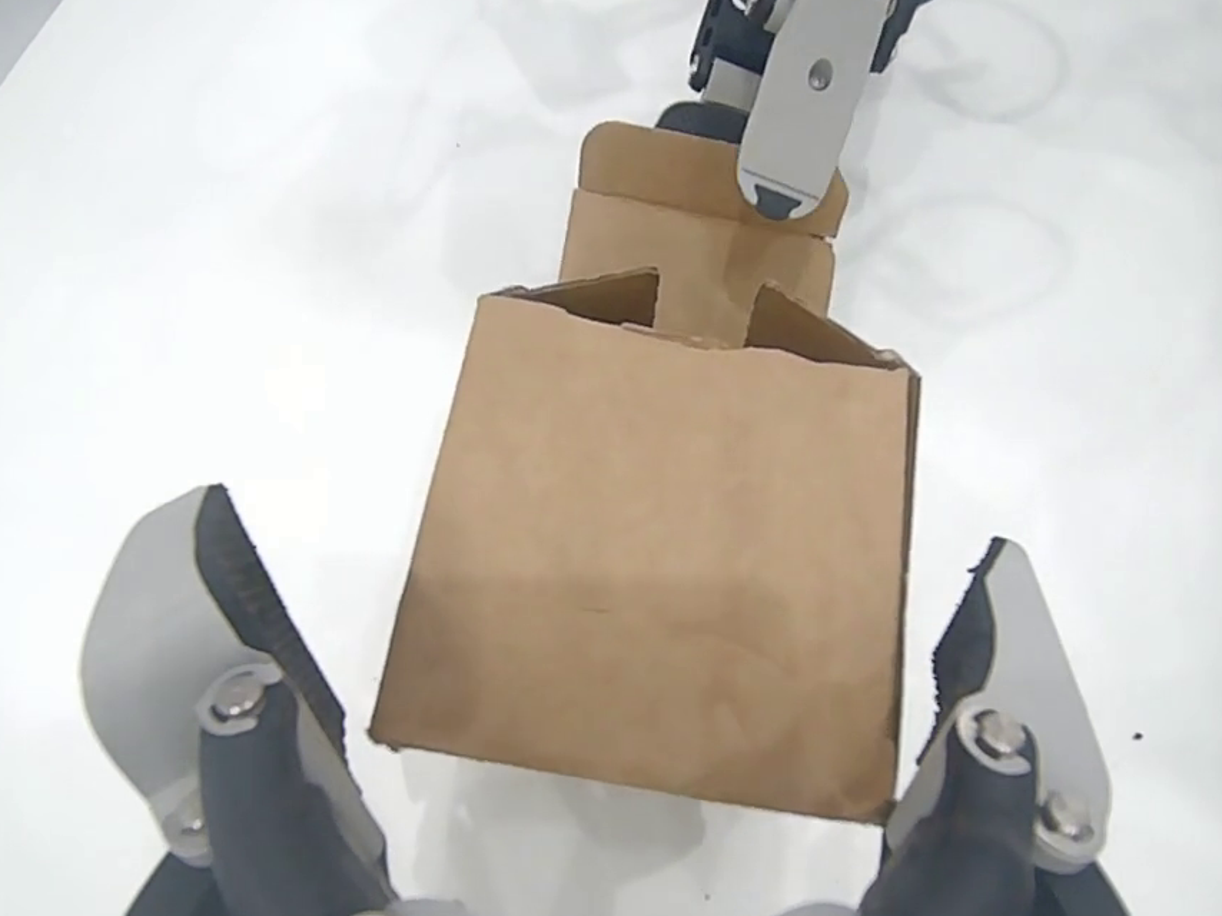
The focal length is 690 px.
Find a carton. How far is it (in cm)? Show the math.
Pixel: (664, 541)
Opposite edges: (448, 425), (909, 504)
Apparent size = √((909 − 448)² + (504 − 425)²) = 468 px
Physical size ≈ 8.1 cm
Depth = focal length × physical size / apparent size = 690 × 8.1 / 468 = 11.9 cm
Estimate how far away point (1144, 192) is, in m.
0.247
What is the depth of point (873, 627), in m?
0.113
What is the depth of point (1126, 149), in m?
0.254
